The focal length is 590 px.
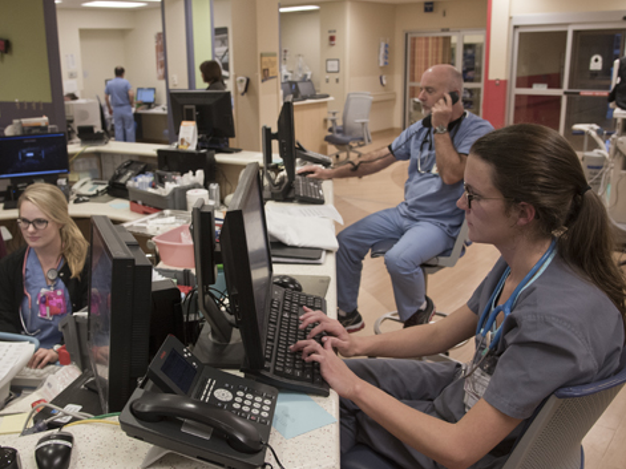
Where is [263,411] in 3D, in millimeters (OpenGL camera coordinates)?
(-101, -363, -1203)

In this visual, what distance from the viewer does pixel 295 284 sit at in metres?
1.86

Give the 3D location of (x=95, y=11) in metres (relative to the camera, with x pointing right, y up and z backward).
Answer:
(-4.46, 4.57, -11.74)

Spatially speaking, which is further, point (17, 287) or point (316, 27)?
point (316, 27)

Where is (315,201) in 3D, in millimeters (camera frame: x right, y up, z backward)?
(13, 178, -3138)

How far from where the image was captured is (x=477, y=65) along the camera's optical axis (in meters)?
11.6

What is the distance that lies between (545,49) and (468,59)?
2523 mm

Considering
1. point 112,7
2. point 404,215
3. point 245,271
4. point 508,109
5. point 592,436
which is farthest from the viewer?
point 112,7

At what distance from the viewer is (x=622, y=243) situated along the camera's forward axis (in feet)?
16.7

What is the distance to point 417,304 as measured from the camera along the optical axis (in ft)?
9.73

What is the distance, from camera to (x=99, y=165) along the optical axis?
4.57 meters

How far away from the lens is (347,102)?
830 cm

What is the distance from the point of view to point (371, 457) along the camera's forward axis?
4.69 feet

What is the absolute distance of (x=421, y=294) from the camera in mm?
2933

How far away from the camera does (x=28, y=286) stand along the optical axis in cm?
220

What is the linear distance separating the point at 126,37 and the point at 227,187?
10053mm

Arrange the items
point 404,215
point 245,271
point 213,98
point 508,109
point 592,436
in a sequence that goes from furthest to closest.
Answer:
point 508,109
point 213,98
point 404,215
point 592,436
point 245,271

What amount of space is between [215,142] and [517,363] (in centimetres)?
341

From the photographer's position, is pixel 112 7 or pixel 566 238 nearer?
pixel 566 238

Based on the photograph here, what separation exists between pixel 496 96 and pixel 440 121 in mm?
6653

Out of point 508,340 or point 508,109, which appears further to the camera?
point 508,109

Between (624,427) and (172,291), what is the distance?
224 cm

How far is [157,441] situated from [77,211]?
2994 millimetres
